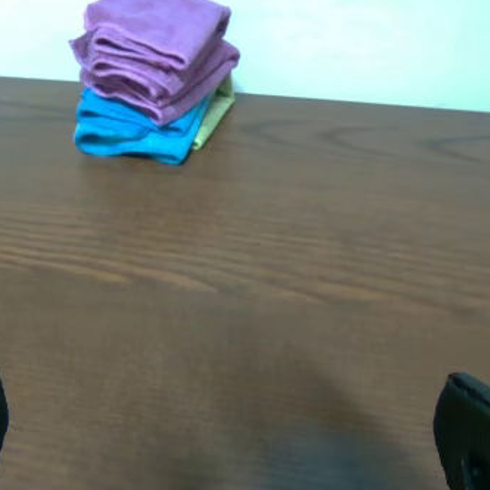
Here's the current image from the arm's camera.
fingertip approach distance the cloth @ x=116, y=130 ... 37.9cm.
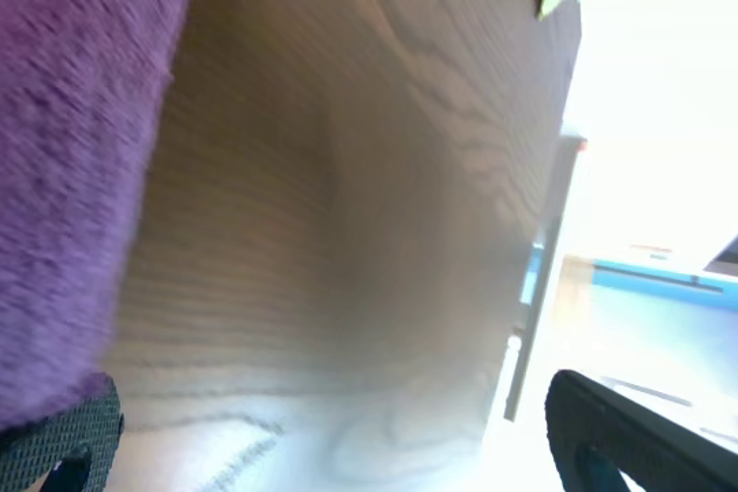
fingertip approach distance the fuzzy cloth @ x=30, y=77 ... 2.4cm.
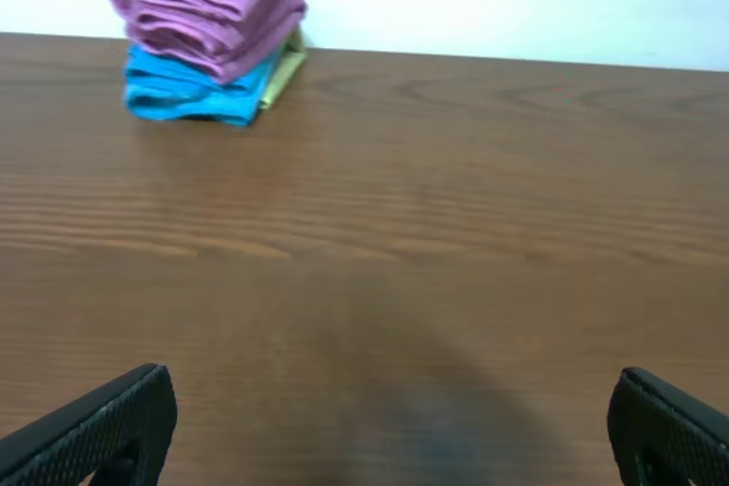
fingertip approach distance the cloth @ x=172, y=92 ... 35.3cm.
